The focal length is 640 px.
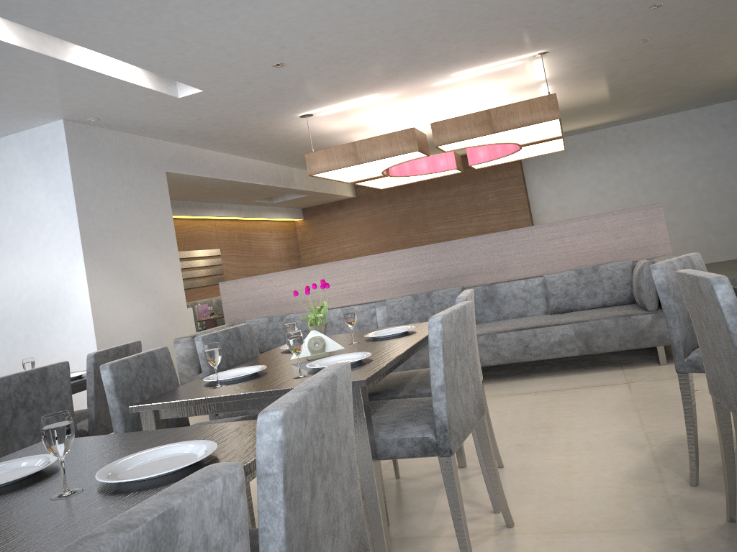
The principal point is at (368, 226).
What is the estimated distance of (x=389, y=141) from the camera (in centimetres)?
601

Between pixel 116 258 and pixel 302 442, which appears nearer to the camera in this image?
pixel 302 442

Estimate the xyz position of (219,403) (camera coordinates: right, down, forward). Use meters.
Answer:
(-0.44, 0.53, 1.89)

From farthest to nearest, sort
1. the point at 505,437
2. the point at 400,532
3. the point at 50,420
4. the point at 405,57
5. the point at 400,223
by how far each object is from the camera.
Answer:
the point at 400,223 → the point at 405,57 → the point at 505,437 → the point at 400,532 → the point at 50,420

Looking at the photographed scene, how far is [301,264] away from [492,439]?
9.43 meters

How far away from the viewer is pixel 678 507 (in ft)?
6.66

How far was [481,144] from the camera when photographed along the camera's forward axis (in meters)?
6.26

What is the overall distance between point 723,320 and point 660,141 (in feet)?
32.5

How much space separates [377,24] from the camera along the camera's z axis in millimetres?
4240

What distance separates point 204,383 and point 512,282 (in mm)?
3164

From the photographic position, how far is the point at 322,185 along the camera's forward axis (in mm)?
10172

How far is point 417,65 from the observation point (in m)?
5.33

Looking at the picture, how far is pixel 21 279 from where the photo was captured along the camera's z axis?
5217mm

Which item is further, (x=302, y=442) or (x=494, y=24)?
(x=494, y=24)

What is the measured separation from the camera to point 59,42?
3.93 meters

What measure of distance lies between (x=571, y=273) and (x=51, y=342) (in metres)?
4.10

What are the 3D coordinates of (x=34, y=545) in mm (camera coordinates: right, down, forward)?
(-460, 440, 875)

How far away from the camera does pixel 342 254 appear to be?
38.4 feet

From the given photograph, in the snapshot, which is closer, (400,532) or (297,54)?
(400,532)

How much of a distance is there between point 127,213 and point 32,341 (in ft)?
4.23

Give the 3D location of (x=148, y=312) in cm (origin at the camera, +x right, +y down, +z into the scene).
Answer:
(-195, 77, 564)

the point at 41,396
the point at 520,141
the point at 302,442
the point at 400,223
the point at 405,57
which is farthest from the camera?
the point at 400,223

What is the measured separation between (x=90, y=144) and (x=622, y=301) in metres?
4.36
